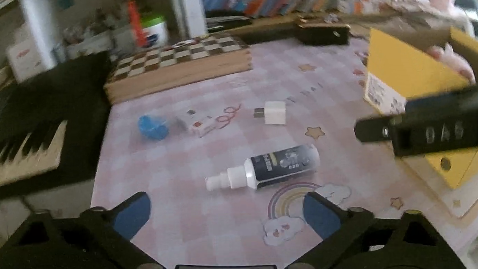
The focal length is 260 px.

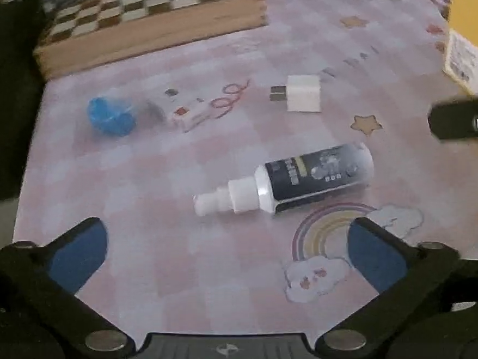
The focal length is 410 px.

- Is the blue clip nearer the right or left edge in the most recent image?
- left
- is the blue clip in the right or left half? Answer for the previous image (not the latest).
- left
